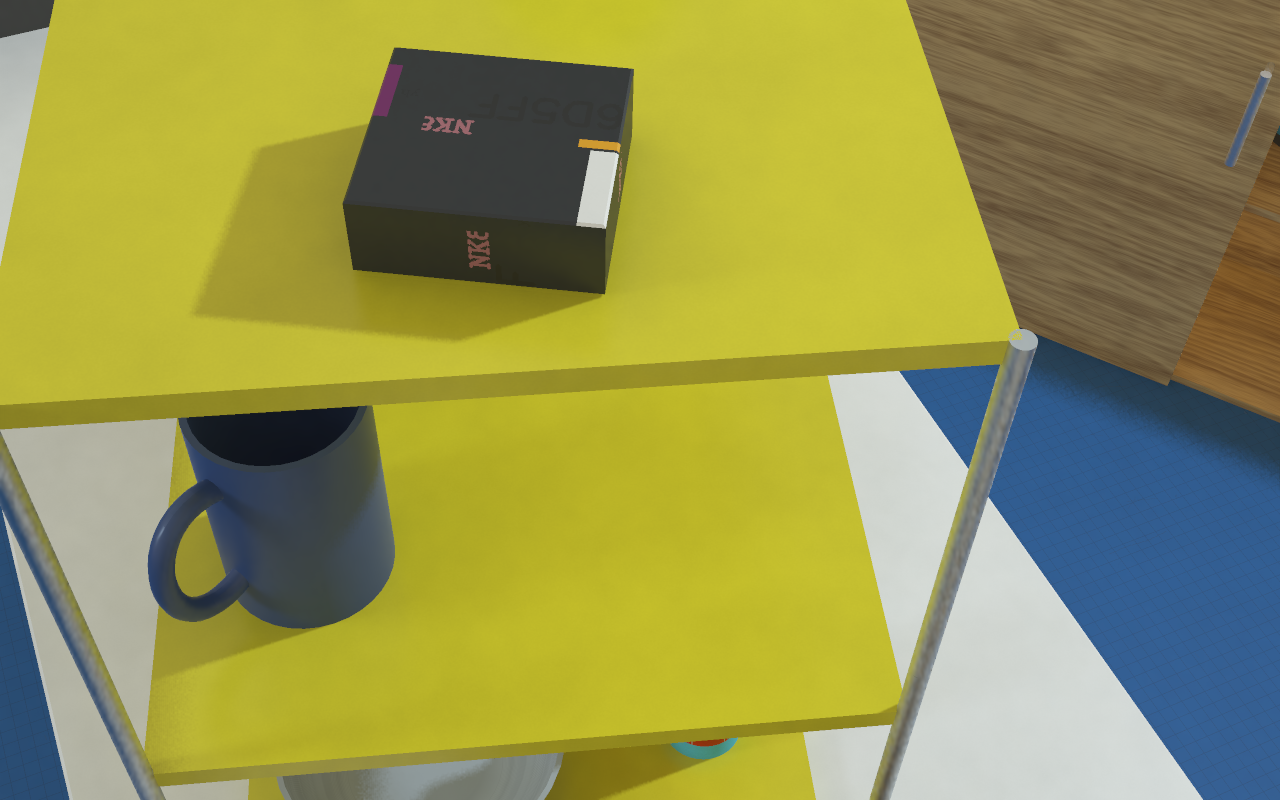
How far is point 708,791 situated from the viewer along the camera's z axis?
0.870 meters

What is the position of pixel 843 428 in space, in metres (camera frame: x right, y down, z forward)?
(0.133, 0.019, 1.049)

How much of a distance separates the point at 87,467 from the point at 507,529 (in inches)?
16.71

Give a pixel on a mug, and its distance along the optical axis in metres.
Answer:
(282, 517), 0.608 metres

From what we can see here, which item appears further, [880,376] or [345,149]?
[880,376]

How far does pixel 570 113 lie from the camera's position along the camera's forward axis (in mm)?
494

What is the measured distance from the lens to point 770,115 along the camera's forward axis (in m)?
0.541

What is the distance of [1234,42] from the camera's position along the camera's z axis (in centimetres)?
155.6

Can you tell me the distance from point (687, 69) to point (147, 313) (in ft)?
0.659

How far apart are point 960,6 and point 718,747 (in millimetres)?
1049

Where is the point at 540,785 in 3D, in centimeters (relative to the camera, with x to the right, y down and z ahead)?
(-5.2, 20.2, 84.2)

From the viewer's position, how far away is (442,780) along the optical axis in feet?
2.842

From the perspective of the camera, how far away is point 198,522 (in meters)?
0.702

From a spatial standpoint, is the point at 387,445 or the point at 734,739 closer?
the point at 387,445

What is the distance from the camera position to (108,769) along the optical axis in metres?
0.882

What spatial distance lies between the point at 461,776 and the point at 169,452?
306mm

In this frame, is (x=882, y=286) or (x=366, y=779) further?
(x=366, y=779)

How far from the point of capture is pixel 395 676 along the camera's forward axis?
0.656 metres
